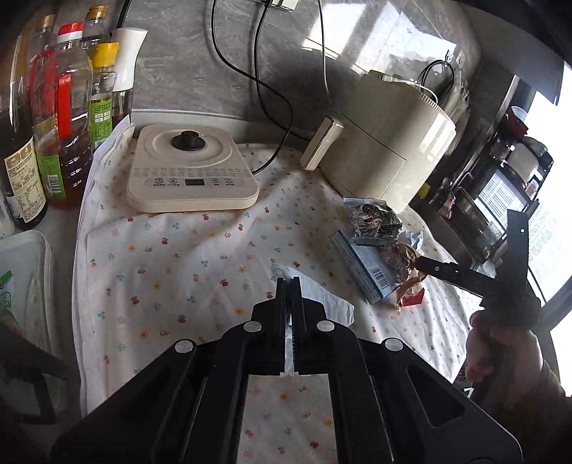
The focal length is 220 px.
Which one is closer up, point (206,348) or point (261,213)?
point (206,348)
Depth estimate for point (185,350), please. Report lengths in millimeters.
62
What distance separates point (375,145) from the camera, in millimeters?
329
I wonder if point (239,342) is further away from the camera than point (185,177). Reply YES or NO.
NO.
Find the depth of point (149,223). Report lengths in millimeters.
198
